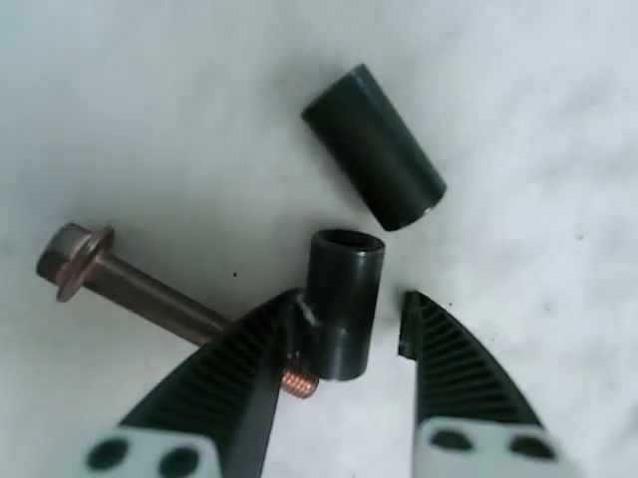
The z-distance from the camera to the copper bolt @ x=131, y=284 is 4.4 inches.
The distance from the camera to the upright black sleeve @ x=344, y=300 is 4.4 inches.
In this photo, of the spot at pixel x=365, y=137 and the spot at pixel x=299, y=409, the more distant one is the spot at pixel x=299, y=409.
